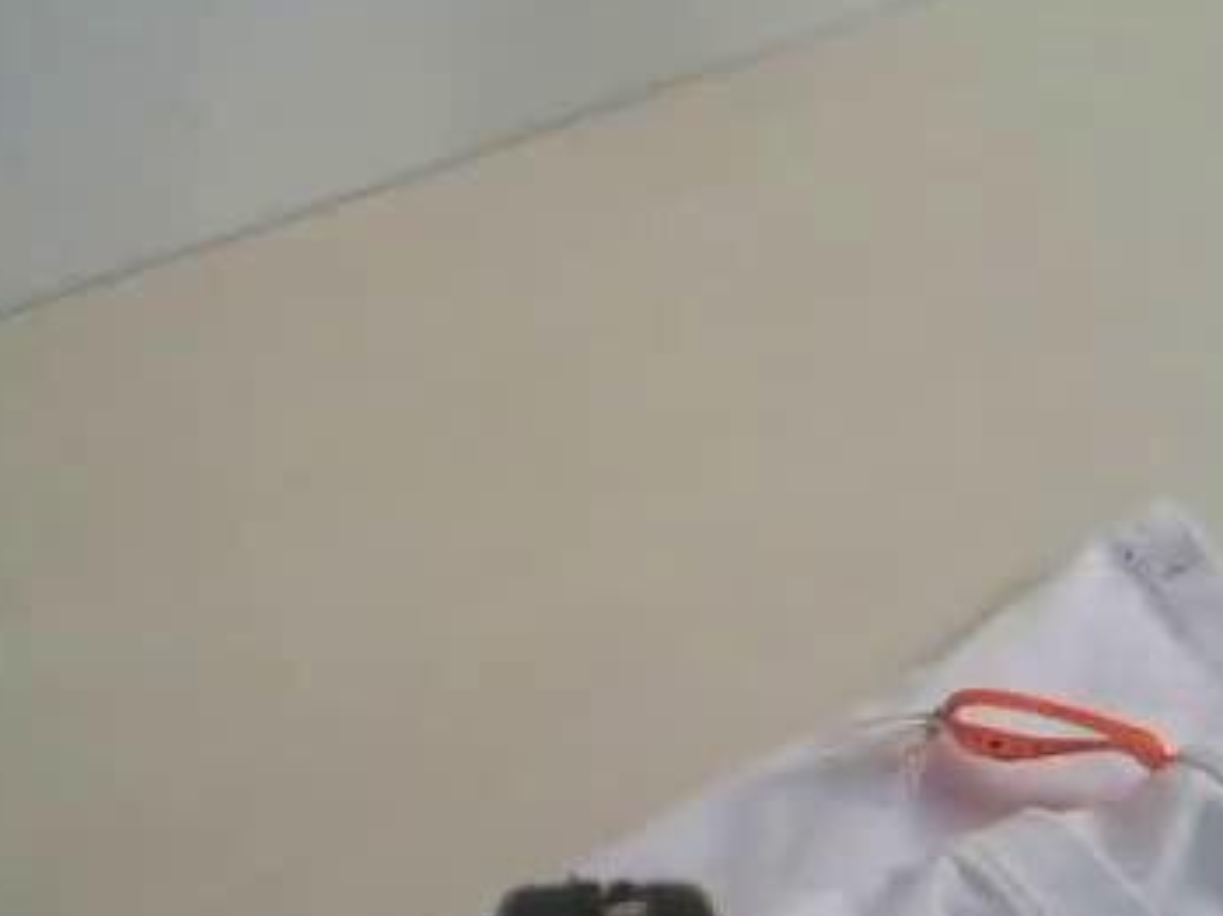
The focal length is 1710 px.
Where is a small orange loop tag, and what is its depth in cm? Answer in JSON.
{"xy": [1098, 735], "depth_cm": 41.9}
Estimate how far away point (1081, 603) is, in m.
0.448
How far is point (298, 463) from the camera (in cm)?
47.7
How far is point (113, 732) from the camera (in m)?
0.426
